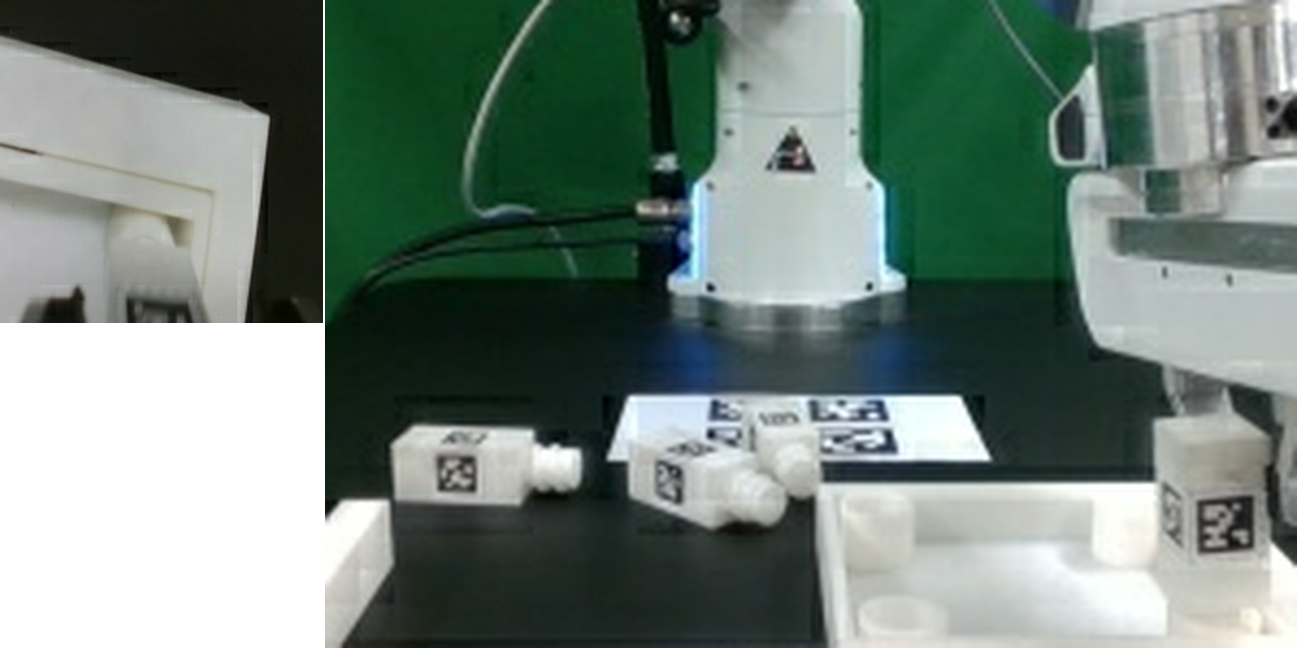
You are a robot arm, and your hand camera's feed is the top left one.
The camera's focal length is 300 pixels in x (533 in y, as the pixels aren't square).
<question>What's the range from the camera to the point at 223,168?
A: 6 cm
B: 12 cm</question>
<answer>B</answer>
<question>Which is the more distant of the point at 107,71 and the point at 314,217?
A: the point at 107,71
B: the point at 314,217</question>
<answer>B</answer>
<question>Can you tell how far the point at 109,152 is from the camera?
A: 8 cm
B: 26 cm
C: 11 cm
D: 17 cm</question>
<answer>C</answer>
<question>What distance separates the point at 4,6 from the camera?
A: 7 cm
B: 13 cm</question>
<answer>B</answer>
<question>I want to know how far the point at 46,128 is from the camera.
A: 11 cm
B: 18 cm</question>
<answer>A</answer>
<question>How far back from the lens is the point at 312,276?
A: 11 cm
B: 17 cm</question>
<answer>B</answer>
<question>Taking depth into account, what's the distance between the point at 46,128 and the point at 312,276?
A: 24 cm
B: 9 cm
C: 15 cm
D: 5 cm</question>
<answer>C</answer>
